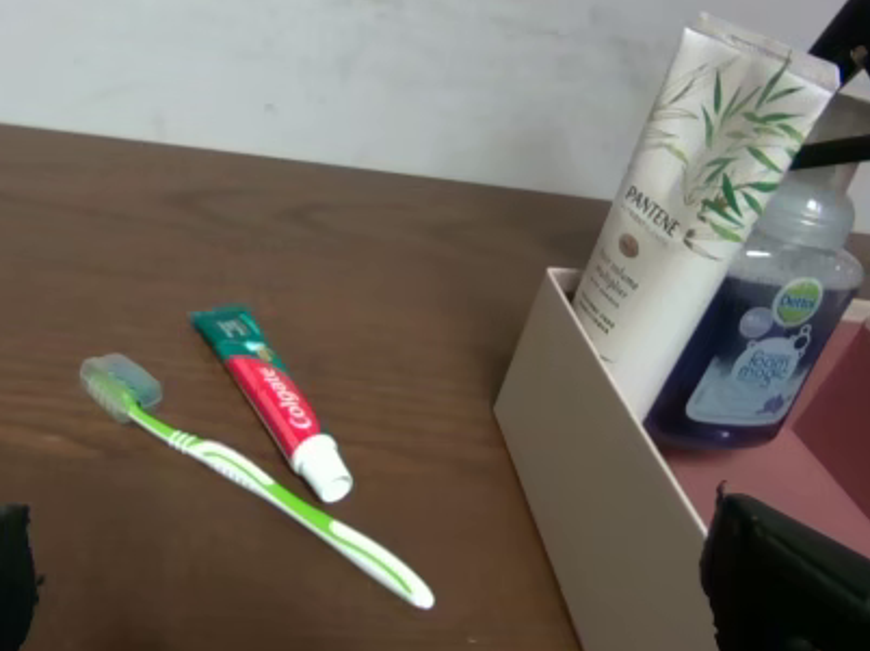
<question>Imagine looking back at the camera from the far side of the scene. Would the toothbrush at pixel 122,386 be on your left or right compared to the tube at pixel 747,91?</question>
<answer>Right.</answer>
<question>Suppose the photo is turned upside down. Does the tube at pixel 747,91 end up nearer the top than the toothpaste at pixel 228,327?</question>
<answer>No.</answer>
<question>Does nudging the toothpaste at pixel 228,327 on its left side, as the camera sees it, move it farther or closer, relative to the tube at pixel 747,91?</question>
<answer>Closer.</answer>
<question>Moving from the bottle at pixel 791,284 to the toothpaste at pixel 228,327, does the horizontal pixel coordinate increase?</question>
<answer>No.</answer>
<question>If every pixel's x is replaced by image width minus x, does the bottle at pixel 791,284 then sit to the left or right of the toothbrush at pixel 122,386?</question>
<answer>Left.</answer>
